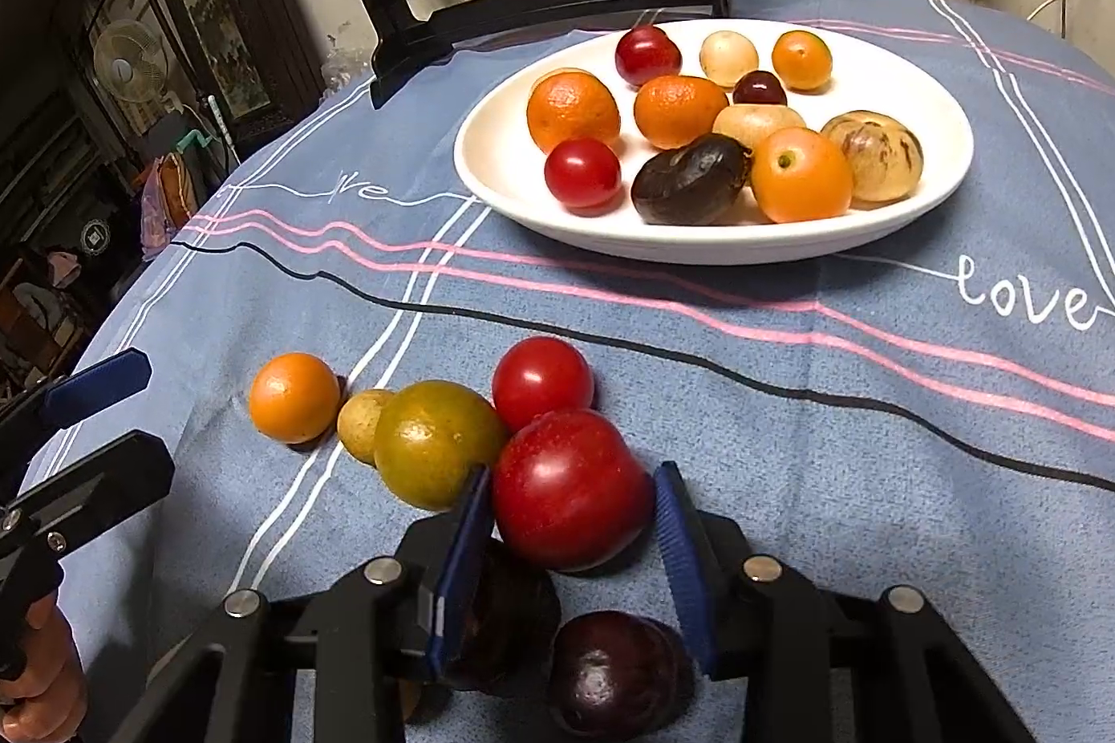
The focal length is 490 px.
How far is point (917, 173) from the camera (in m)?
0.145
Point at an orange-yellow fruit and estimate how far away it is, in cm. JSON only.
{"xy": [676, 107], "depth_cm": 19.5}
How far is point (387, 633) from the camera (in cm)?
6.5
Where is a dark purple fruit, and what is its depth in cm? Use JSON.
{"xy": [622, 672], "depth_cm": 8.6}
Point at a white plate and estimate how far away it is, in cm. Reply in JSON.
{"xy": [498, 159], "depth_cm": 23.0}
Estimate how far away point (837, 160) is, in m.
0.139
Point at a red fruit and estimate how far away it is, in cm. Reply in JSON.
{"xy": [569, 488], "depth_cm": 10.4}
